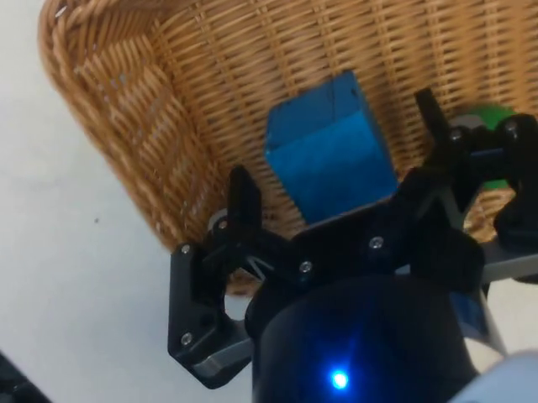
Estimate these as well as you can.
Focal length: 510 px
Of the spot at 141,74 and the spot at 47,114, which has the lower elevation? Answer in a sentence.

It's the spot at 47,114.

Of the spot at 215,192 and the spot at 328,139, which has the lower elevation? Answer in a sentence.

The spot at 215,192 is lower.

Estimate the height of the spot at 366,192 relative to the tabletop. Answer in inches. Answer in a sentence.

Its height is 2.7 inches.

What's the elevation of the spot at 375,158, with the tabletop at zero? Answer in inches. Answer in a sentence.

Its height is 2.7 inches.

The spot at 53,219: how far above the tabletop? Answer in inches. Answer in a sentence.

It's 0.0 inches up.

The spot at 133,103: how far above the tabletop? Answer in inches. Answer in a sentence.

It's 1.6 inches up.

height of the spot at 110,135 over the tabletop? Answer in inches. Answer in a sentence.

It's 2.5 inches up.

